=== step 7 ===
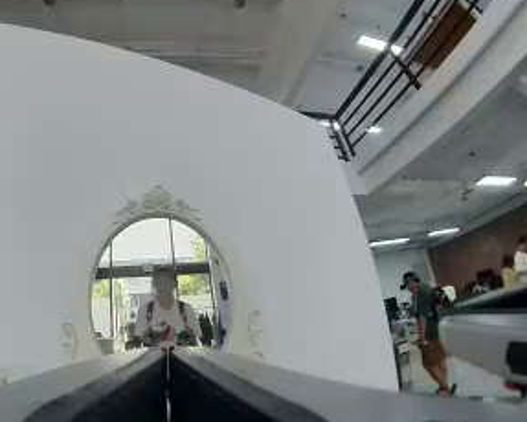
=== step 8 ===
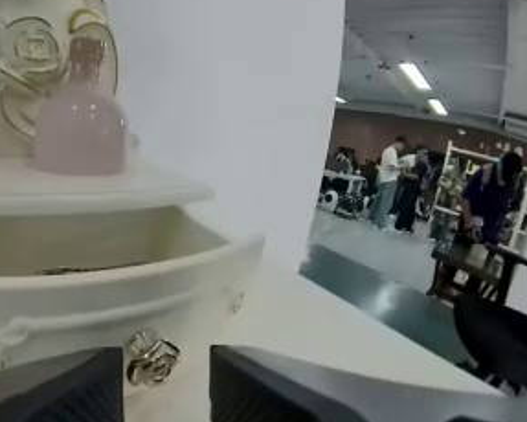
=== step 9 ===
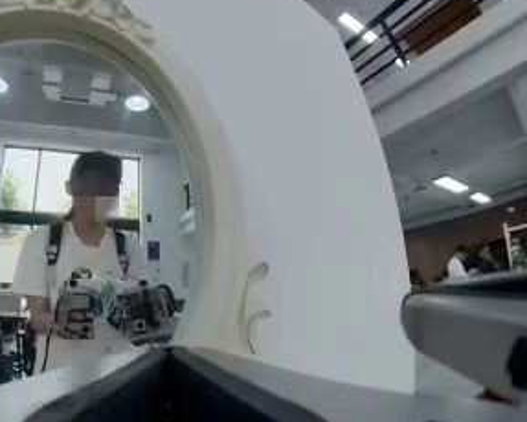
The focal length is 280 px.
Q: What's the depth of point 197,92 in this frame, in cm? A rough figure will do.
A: 37 cm
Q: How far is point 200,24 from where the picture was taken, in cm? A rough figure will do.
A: 47 cm
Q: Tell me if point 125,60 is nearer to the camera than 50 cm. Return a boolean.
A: True
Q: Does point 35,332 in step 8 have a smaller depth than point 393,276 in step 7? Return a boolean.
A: True
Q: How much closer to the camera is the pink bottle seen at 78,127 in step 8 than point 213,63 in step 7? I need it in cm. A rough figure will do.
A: 470 cm
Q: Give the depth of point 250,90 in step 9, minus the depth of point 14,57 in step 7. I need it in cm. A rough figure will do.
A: -44 cm
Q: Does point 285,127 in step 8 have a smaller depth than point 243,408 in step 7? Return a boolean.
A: False
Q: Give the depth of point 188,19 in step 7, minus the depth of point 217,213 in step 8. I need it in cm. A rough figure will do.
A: 347 cm
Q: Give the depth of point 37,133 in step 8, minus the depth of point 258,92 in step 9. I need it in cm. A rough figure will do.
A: -36 cm
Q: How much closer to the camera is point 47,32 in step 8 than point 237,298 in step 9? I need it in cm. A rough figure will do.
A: 18 cm
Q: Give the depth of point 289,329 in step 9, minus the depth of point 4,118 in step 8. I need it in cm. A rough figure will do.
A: 26 cm
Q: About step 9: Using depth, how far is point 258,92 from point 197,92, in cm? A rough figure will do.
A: 17 cm
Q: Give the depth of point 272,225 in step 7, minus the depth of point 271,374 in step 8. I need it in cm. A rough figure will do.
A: 99 cm
